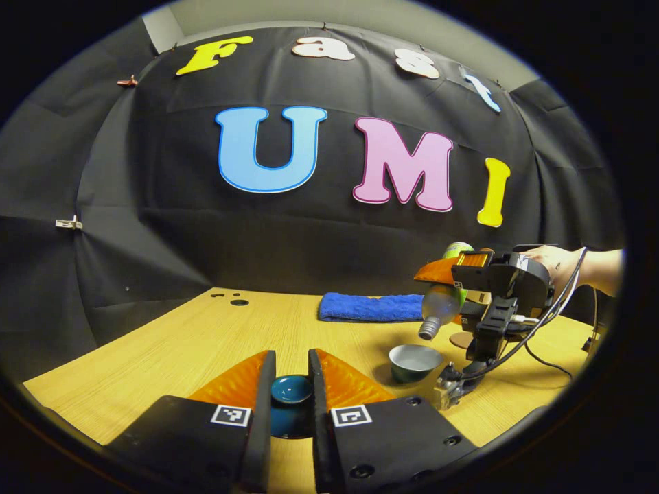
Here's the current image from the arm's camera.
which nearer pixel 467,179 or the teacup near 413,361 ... the teacup near 413,361
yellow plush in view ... no
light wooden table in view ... yes
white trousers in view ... no
